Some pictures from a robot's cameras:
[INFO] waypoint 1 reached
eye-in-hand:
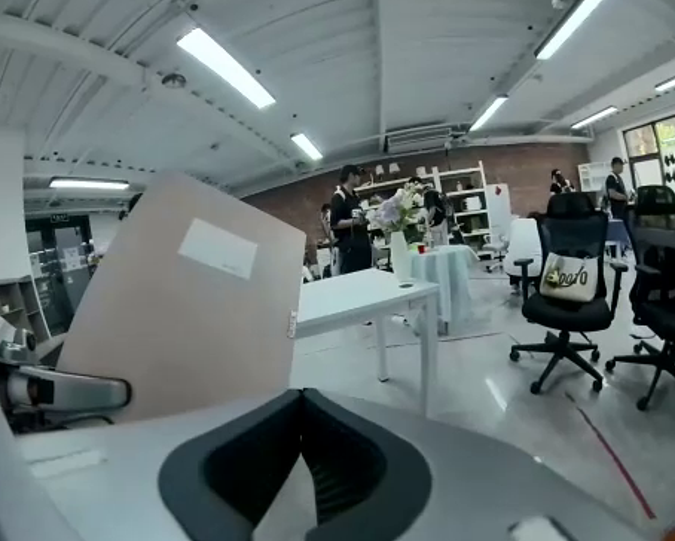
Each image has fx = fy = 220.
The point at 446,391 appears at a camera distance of 122 centimetres.
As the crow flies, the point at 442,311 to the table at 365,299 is 129 centimetres.
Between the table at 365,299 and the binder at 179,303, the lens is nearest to the binder.
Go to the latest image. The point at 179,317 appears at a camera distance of 20 centimetres.
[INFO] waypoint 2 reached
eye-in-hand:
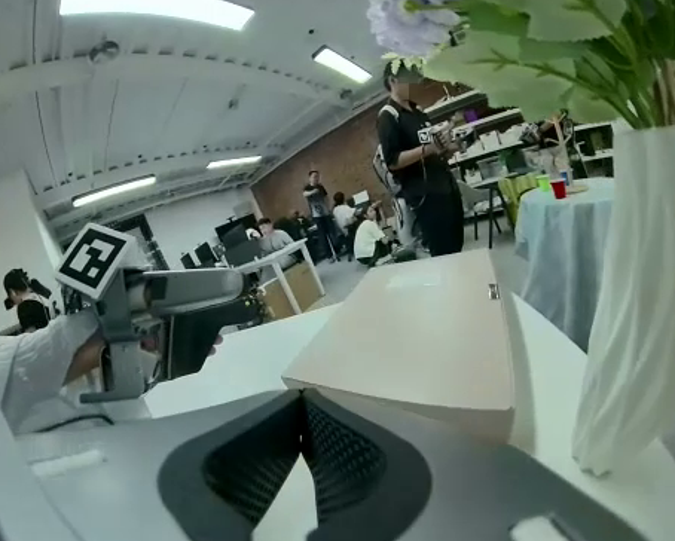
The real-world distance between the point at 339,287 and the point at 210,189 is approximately 409 centimetres.
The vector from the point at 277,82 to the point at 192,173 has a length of 272 centimetres.
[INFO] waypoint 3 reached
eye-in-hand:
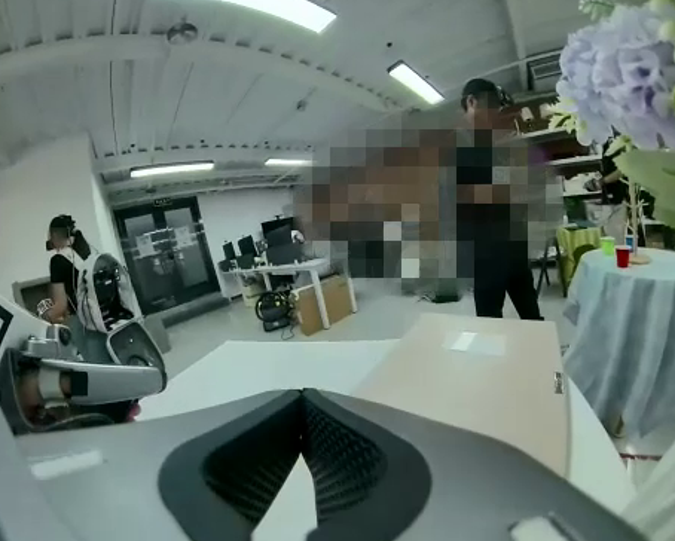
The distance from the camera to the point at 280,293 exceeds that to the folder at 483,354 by 231 centimetres.
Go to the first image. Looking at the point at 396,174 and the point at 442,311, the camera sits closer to the point at 442,311.
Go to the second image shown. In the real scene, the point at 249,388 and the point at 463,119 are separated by 404 centimetres, point to point.
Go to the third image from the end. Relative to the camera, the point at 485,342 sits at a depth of 166 centimetres.
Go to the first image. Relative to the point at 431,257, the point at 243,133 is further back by 110 centimetres.
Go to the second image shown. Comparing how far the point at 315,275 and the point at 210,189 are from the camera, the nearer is the point at 315,275.
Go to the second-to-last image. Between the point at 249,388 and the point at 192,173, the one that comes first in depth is the point at 249,388.
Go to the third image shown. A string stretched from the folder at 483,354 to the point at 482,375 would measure 7 centimetres.
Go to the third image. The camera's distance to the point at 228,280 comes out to 473 centimetres.
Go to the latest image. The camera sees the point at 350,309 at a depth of 276 centimetres.
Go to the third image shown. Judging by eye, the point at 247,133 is 308 centimetres from the camera.
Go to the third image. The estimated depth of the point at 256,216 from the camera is 518 centimetres.
